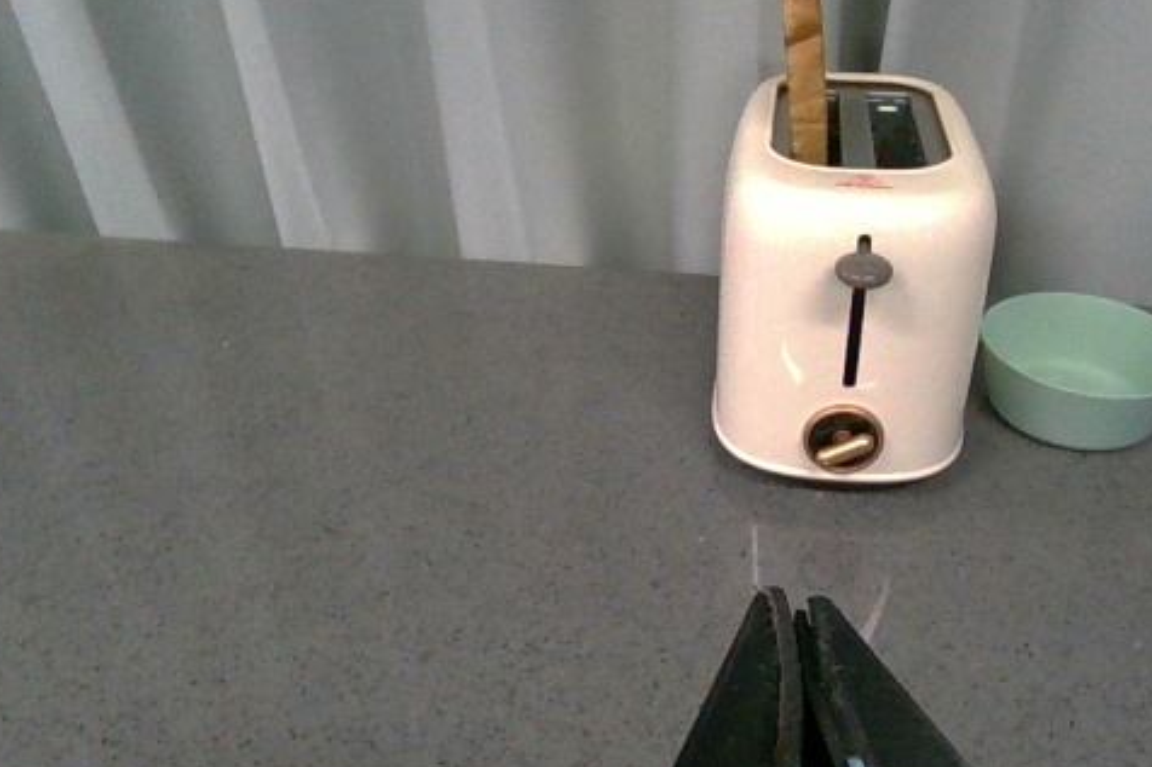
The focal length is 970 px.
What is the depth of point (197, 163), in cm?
75.0
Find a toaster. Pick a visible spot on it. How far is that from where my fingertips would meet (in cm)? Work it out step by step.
Where the fingertips would meet: pixel (783, 628), depth ≈ 10.2 cm
Toaster: pixel (853, 255), depth ≈ 41.5 cm
Forward = object depth - fingertip depth = 41.5 - 10.2 = 31.3 cm
Right of the fingertips ≈ 5.7 cm
Down from the fingertips ≈ -9.4 cm
Straight-line distance = √(forward² + right² + down²) = √(31.3² + 5.7² + (-9.4)²) = 33.2 cm
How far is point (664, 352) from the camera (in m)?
0.64
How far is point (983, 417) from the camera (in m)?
0.57
